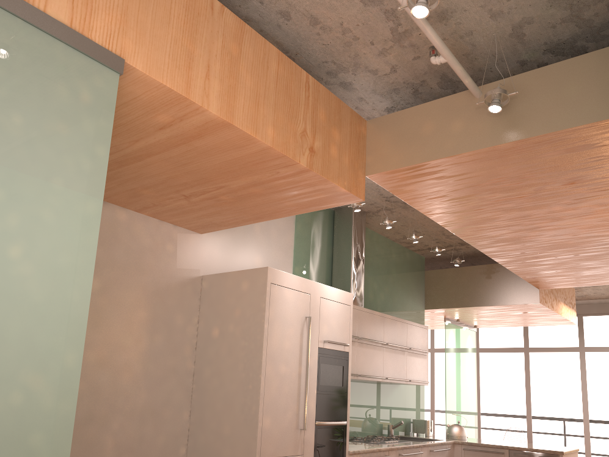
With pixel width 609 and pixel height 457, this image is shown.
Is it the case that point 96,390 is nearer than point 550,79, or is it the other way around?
point 550,79

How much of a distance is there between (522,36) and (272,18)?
141cm

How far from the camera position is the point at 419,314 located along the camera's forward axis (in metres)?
7.53

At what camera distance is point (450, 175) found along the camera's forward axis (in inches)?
139

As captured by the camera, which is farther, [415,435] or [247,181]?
[415,435]

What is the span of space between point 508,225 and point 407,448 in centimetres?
249

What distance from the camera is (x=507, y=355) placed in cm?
1105

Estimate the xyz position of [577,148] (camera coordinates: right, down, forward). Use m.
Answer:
(1.53, -0.45, 3.10)

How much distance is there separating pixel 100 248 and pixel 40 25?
2054 millimetres

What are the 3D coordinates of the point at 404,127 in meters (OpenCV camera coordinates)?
(0.64, -0.64, 3.54)

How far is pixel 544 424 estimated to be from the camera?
1026 centimetres

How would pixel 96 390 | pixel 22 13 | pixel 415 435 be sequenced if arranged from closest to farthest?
pixel 22 13 < pixel 96 390 < pixel 415 435

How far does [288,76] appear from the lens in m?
3.08

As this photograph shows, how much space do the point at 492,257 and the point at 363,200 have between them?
246 centimetres

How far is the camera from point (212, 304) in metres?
4.28

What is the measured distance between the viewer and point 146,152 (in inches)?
118

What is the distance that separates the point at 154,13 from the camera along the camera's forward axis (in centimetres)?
236

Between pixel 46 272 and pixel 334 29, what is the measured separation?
7.05 ft

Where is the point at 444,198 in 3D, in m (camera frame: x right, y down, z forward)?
(1.01, -0.21, 3.94)

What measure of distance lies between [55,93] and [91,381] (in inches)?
87.9

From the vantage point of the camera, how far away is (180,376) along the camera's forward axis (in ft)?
13.4

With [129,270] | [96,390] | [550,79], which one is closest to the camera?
[550,79]

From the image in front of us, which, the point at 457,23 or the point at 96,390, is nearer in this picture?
the point at 457,23
